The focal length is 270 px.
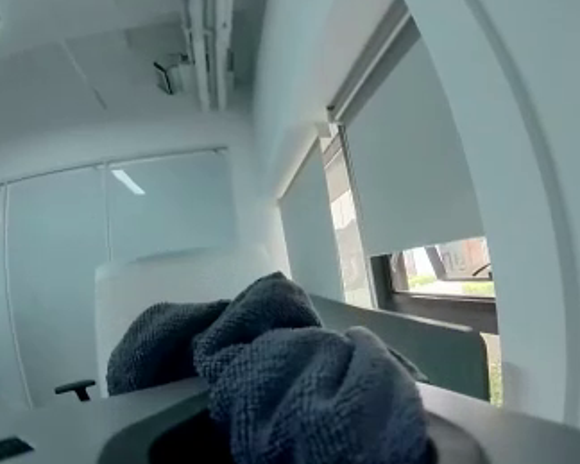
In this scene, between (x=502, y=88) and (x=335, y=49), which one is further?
(x=335, y=49)

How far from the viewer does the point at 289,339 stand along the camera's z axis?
75mm

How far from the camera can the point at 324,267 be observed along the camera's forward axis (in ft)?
4.572

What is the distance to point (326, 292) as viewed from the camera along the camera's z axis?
55.53 inches

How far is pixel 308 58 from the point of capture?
81.8cm

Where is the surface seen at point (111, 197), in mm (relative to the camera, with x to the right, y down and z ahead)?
(-1662, -323, 2289)

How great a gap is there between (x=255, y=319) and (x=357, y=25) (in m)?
0.882

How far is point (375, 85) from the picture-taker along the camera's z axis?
0.817m

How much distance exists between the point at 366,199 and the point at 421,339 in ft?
2.376

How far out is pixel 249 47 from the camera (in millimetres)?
2371

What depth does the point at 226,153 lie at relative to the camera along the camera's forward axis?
8.429 feet

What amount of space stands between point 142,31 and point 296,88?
269.2 cm

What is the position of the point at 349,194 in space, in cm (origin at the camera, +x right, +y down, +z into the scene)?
(25.3, -16.1, 112.3)

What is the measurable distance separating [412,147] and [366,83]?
0.334 metres

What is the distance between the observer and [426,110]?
0.614 metres

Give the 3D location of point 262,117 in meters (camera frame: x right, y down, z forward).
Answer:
(-0.214, -0.862, 1.953)

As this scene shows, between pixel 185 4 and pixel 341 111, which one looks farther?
pixel 185 4

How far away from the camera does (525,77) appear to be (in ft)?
0.725

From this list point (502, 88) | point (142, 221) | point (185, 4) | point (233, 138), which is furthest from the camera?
point (233, 138)

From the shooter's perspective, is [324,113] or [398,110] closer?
[398,110]

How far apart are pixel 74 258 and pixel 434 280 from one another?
283.2cm

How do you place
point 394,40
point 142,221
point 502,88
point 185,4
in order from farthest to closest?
point 142,221 > point 185,4 > point 394,40 > point 502,88

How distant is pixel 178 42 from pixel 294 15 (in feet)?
7.730
